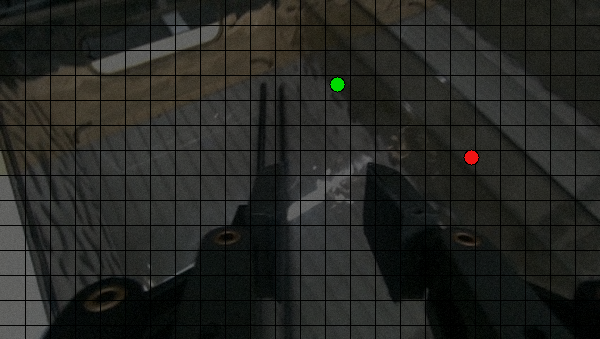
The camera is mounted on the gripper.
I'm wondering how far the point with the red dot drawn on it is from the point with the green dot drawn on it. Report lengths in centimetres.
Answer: About 8.7 centimeters apart.
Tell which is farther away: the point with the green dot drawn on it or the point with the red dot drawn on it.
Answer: Farther: the point with the green dot drawn on it
